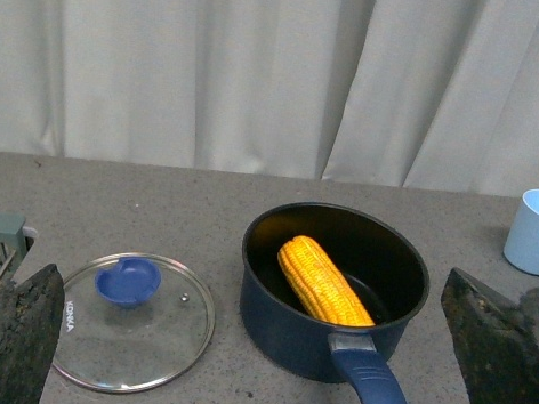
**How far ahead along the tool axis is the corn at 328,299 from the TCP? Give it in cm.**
23.0

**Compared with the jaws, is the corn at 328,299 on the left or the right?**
right

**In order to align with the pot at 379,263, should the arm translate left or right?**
right

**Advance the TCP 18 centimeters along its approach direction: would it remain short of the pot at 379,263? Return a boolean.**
True

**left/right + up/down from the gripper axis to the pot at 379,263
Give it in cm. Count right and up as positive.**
17.1, -22.9

